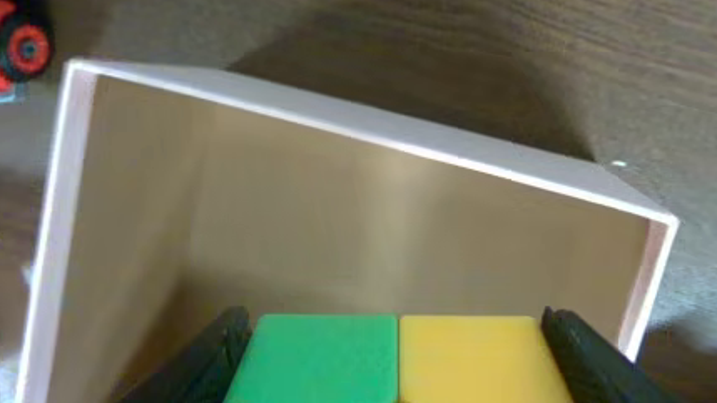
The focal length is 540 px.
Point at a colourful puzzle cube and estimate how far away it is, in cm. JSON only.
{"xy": [316, 372], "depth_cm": 7.4}
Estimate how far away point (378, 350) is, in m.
0.078
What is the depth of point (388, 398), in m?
0.070
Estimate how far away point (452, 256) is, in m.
0.260
